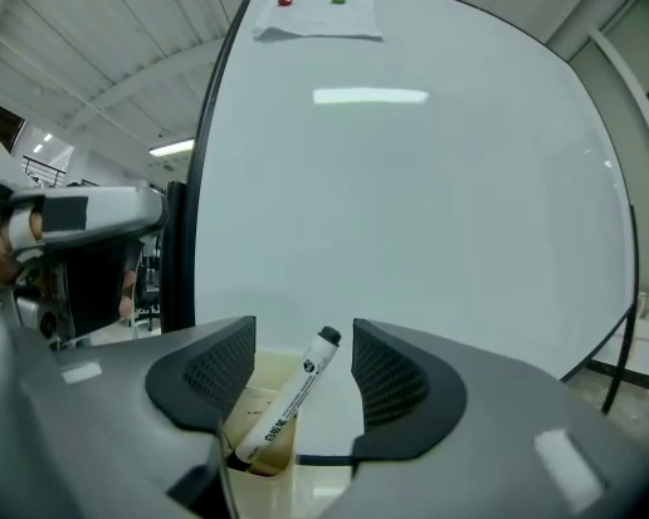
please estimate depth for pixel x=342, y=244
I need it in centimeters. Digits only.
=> 16.7
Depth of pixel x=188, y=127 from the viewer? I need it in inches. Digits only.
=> 71.4
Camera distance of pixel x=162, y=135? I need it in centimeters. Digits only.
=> 179.0
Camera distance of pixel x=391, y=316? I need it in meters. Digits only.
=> 0.168
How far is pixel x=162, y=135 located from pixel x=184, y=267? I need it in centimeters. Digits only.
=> 322.3
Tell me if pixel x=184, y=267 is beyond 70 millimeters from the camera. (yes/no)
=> yes
